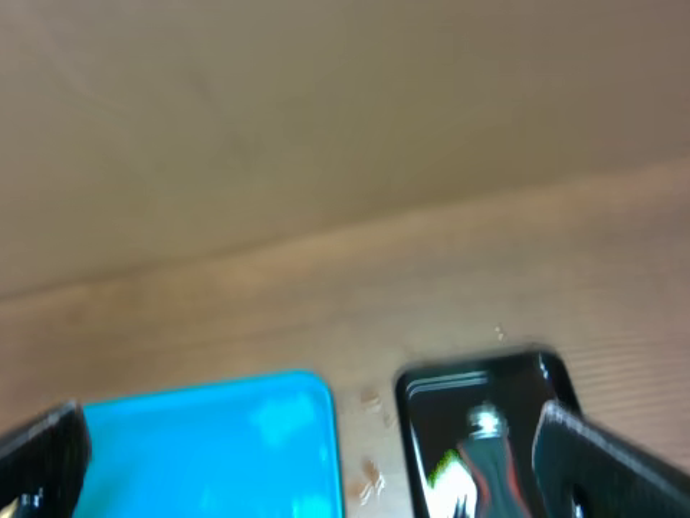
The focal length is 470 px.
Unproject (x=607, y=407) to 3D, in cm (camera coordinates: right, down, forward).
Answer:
(28.2, 16.1, 52.5)

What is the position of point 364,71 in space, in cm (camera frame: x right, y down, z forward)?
(2.1, -21.2, 52.8)

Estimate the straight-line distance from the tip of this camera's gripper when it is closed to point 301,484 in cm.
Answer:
50.9

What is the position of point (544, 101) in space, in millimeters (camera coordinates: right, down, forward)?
(241, -192, 584)

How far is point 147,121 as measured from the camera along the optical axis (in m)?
0.555

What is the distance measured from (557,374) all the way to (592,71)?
0.351 metres

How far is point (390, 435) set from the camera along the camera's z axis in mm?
559

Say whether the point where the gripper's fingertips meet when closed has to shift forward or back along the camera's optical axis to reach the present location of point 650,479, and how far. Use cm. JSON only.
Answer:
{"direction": "back", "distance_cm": 2.7}

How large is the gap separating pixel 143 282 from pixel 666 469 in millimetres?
822

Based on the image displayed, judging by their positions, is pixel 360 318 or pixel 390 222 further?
pixel 390 222

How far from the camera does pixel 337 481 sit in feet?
1.753

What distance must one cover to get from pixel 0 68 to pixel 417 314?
577mm

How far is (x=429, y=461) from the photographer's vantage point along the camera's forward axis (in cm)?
53.0

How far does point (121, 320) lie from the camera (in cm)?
75.4

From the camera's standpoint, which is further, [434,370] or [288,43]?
[434,370]

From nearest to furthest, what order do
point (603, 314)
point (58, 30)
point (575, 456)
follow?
point (575, 456)
point (58, 30)
point (603, 314)

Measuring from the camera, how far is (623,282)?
599 millimetres

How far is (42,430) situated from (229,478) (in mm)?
555

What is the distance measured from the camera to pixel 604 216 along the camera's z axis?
25.84 inches

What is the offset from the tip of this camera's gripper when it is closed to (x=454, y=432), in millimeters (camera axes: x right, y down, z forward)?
(131, 162, 446)

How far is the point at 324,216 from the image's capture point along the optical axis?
72.2cm

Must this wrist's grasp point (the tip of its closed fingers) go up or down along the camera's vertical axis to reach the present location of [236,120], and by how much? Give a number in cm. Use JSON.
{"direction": "up", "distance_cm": 20.6}

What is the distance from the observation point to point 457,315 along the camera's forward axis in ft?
2.045

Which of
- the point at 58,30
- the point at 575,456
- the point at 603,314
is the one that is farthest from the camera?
the point at 603,314

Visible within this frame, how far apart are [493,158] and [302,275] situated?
320mm

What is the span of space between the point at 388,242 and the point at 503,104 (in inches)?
9.69

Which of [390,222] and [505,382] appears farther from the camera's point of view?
[390,222]
